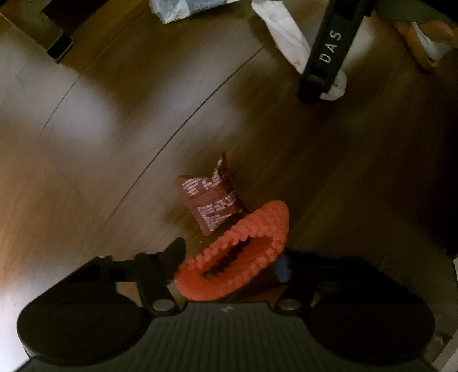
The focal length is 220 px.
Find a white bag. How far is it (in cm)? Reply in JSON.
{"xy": [286, 34], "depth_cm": 17.1}
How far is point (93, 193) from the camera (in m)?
0.19
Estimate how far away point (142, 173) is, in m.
0.19
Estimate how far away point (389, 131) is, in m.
0.21
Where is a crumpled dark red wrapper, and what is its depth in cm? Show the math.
Position in the image: (213, 200)
Endpoints: (188, 209), (232, 185)
Size in the image = sqrt((232 - 188)**2 + (209 - 185)**2) = 50 px
Real size ~ 4.2 cm
Depth = focal length * real size / size in the image = 220 * 4.2 / 50 = 18.5 cm
